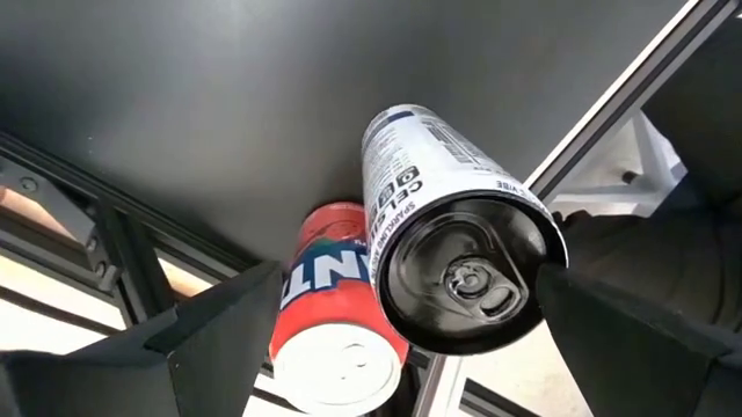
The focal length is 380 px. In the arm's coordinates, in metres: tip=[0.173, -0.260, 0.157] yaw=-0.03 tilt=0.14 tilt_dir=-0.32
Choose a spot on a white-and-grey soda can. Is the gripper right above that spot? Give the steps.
White-and-grey soda can: at (464, 255)
Spot straight below the gripper: (407, 275)
Offset right in the picture ≈ 0.016 m
Offset up in the picture ≈ 0.007 m
Picture right, in the arm's axes = (cos(yaw), sin(yaw)) = (cos(-0.03), sin(-0.03)) = (1.000, -0.030)
Picture up, in the arm's axes = (-sin(yaw), cos(yaw)) = (0.030, 1.000)
Move = offset right × picture right + offset up × picture up = 0.016 × (1.000, -0.030) + 0.007 × (0.030, 1.000) = (0.016, 0.007) m
Target = tip + move = (0.173, -0.260) + (0.016, 0.007) = (0.189, -0.253) m
Distance to move = √(0.016² + 0.007²) = 0.017 m
Lined up (within 0.02 m)? 0.017 < 0.02, so yes
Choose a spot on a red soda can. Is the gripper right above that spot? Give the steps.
Red soda can: at (337, 337)
Spot straight below the gripper: (407, 275)
Offset right in the picture ≈ -0.022 m
Offset up in the picture ≈ -0.048 m
Picture right, in the arm's axes = (cos(yaw), sin(yaw)) = (cos(-0.03), sin(-0.03)) = (1.000, -0.030)
Picture up, in the arm's axes = (-sin(yaw), cos(yaw)) = (0.030, 1.000)
Move = offset right × picture right + offset up × picture up = -0.022 × (1.000, -0.030) + (-0.048) × (0.030, 1.000) = (-0.023, -0.047) m
Target = tip + move = (0.173, -0.260) + (-0.023, -0.047) = (0.150, -0.307) m
Distance to move = √((-0.023)² + (-0.047)²) = 0.052 m
Lined up (within 0.02 m)? 0.052 ≥ 0.02, so no
